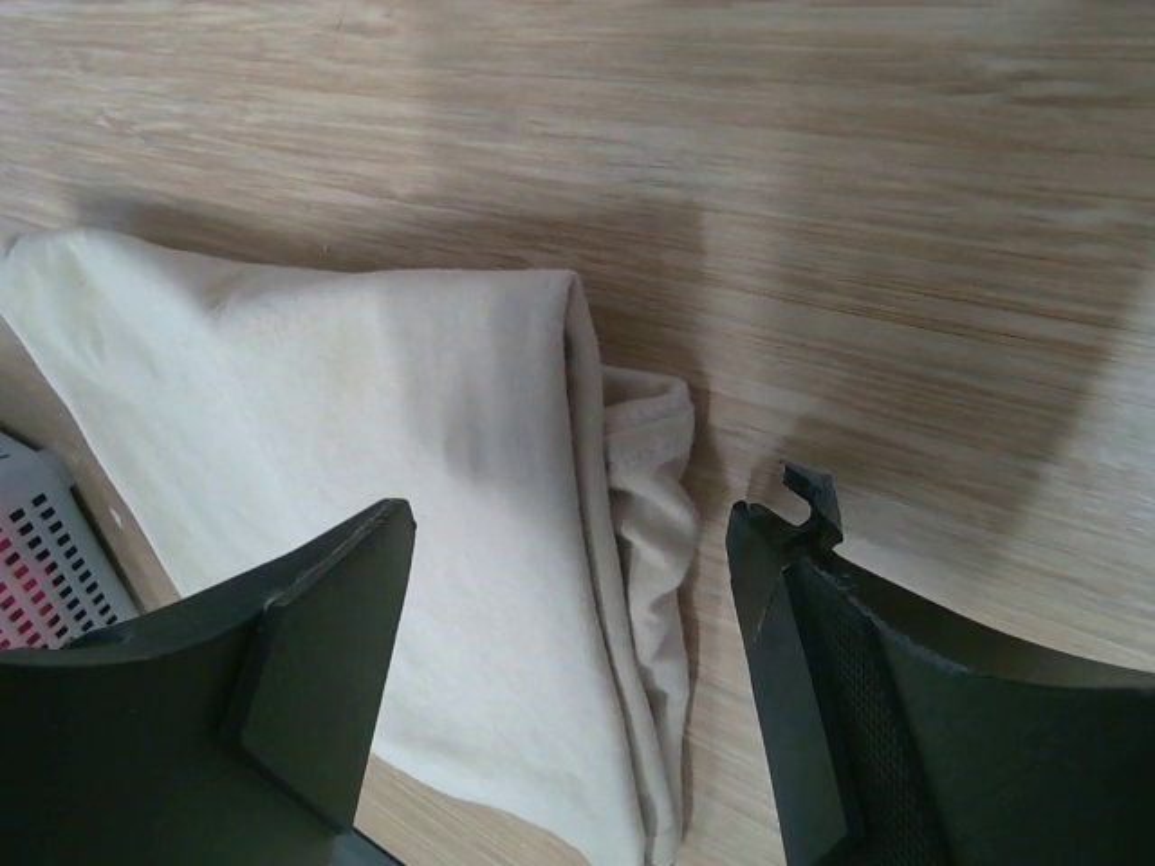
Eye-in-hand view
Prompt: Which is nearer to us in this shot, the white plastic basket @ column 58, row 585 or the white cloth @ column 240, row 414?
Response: white cloth

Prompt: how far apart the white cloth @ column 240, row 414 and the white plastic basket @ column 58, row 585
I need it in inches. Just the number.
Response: 12.4

